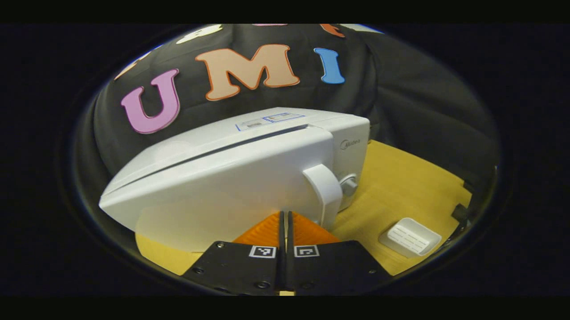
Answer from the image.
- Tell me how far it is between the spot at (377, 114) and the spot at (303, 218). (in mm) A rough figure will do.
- 777 millimeters
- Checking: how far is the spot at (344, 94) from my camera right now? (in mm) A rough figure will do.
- 511 millimeters
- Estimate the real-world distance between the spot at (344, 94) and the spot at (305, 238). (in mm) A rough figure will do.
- 625 millimeters
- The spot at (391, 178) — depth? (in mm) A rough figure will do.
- 324 millimeters
